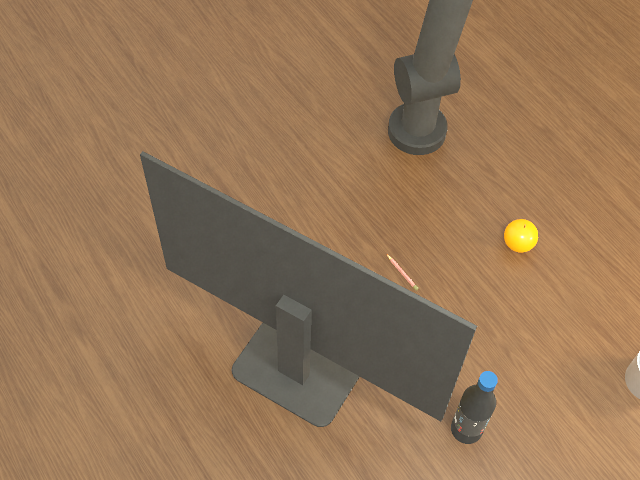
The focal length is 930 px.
Tell me the distance between the bottle seen at <475, 409> and the monitor seen at <306, 304>. (in m) Use a full sentence.
Answer:
The direct distance between the bottle seen at <475, 409> and the monitor seen at <306, 304> works out to 0.35 metres.
I need the actual distance from pixel <276, 399> to pixel <426, 290>, not the on-screen one. (in m) Use a full sentence.
Answer:
Taking depth into account, pixel <276, 399> and pixel <426, 290> are 0.38 metres apart.
How far away does pixel <185, 297> sit from the point where this was shot? (in m) Use a full sentence.
Answer:
From the lens, pixel <185, 297> is about 1.87 metres away.
From the camera, how far is the monitor seen at <306, 304>? (in m) Use a full sentence.
Answer:
The camera sees the monitor seen at <306, 304> at a depth of 1.55 metres.
Tell me the distance between the camera and the bottle seen at <475, 409>. (in m) Use a full sentence.
Answer:
In this image, the depth of the bottle seen at <475, 409> is roughly 1.60 metres.
